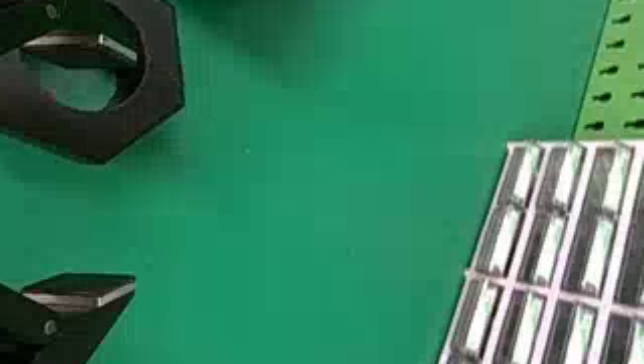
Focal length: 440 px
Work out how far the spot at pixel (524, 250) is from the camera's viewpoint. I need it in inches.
approximately 16.9 inches
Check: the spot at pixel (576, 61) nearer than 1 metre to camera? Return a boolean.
true
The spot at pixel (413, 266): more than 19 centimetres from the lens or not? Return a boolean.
true
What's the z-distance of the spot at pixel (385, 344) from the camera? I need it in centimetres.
approximately 39.0 centimetres
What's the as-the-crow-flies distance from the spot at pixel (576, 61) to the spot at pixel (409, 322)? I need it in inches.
approximately 18.6 inches
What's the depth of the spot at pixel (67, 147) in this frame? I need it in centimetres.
approximately 18.5 centimetres
